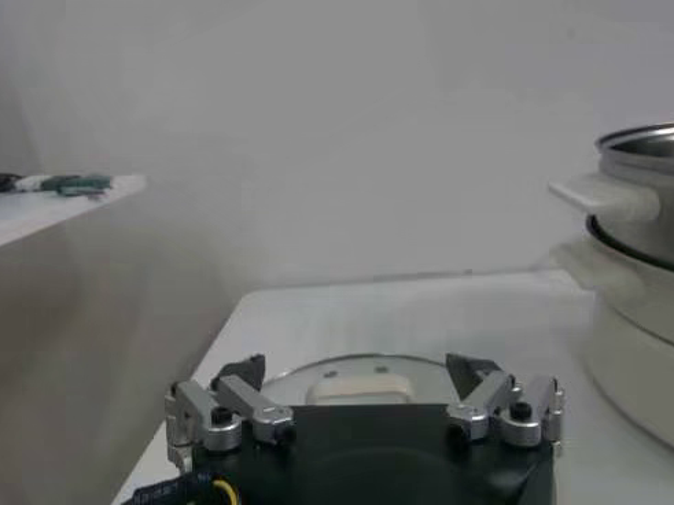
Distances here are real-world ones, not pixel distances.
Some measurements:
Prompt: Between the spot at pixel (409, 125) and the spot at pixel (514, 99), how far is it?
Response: Roughly 14.3 centimetres in a straight line.

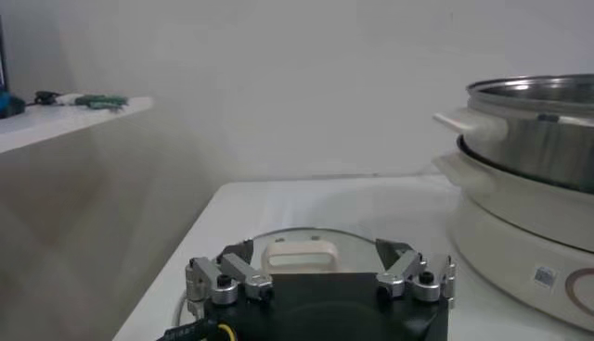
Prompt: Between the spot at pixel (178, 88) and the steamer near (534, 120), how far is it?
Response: Roughly 62.3 centimetres in a straight line.

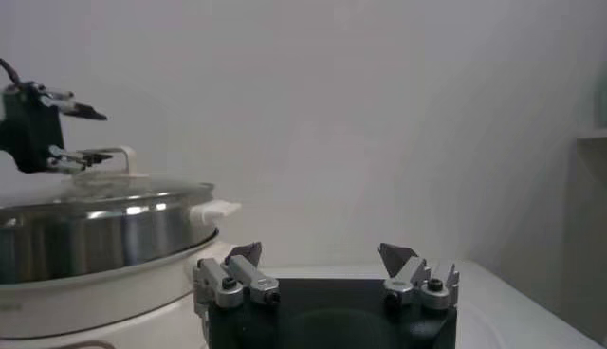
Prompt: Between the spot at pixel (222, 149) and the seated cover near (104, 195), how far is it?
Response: Roughly 41.7 centimetres in a straight line.

